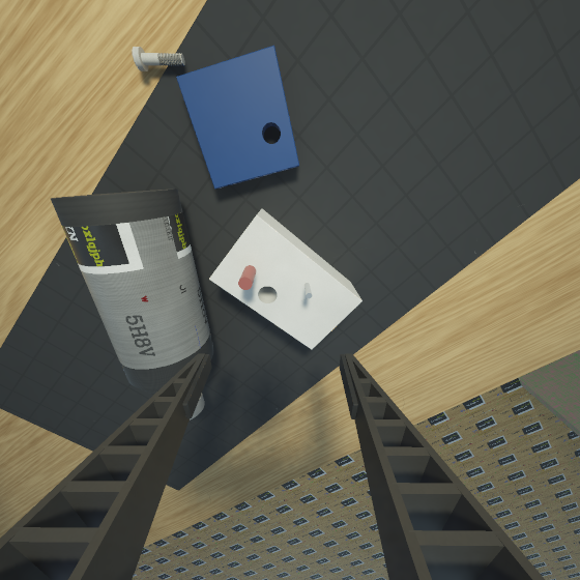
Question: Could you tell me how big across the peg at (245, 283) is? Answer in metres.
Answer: 0.009 metres.

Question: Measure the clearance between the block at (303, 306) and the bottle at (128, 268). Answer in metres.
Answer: 0.012 metres.

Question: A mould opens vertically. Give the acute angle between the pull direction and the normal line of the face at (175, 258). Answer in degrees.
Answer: 66 deg.

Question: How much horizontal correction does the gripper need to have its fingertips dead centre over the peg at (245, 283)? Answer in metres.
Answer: 0.038 metres.

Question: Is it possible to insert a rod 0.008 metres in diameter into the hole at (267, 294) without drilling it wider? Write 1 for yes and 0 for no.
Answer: 1

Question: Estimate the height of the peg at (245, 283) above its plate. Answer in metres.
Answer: 0.023 metres.

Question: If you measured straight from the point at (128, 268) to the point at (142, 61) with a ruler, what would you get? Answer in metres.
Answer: 0.129 metres.

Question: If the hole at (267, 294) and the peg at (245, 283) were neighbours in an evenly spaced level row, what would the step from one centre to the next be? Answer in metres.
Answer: 0.022 metres.

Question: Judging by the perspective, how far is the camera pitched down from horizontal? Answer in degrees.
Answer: 66 deg.

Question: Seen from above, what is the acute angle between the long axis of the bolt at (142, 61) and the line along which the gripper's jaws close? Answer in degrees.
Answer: 1 deg.

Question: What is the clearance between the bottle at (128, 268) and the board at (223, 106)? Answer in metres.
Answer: 0.024 metres.

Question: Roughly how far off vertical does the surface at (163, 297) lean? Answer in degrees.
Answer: 49 deg.

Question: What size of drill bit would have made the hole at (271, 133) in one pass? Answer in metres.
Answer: 0.012 metres.

